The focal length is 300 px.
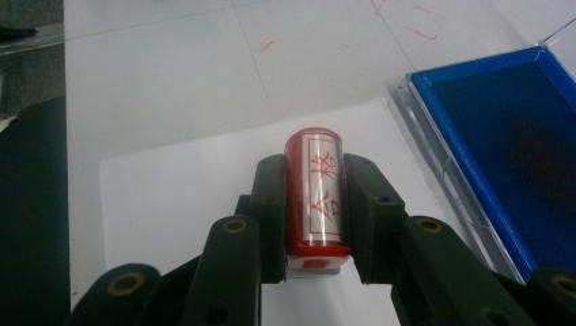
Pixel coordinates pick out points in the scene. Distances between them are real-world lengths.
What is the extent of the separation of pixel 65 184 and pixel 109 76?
0.213ft

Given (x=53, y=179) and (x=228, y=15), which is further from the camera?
(x=228, y=15)

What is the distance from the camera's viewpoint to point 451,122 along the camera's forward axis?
146 millimetres

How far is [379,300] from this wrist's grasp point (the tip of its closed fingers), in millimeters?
60

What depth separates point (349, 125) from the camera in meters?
0.157

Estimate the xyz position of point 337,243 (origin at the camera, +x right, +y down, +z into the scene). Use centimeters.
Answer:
(1.4, 2.2, 8.0)

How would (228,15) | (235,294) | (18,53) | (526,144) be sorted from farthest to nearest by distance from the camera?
1. (18,53)
2. (228,15)
3. (526,144)
4. (235,294)

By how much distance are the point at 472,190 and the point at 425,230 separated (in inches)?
3.34

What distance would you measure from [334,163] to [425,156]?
8.4 centimetres

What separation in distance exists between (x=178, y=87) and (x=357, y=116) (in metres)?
0.102

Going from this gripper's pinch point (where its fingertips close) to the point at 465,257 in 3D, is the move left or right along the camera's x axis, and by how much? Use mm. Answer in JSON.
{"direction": "right", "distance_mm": 27}

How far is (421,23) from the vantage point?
0.195 metres

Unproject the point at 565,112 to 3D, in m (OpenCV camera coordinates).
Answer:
(0.143, -0.026, 0.151)

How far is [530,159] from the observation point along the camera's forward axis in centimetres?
13.9

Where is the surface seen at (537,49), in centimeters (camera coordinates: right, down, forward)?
(14.0, -6.3, 16.4)

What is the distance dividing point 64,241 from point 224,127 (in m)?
0.091

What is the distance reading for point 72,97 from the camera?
6.38 inches

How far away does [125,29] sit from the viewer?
0.184 meters

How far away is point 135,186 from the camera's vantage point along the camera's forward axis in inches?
5.55

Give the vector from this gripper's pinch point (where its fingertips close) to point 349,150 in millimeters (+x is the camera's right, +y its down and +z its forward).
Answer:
(23, -13, 39)

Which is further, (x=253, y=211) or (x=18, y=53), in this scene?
(x=18, y=53)

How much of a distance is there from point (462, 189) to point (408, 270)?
90mm

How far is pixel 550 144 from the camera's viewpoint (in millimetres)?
143

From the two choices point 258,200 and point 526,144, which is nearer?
point 258,200

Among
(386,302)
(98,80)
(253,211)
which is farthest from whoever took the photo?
(98,80)

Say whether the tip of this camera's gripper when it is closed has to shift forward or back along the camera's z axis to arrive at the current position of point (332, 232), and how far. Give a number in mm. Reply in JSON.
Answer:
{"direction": "back", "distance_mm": 32}

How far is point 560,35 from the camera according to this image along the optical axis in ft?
0.631
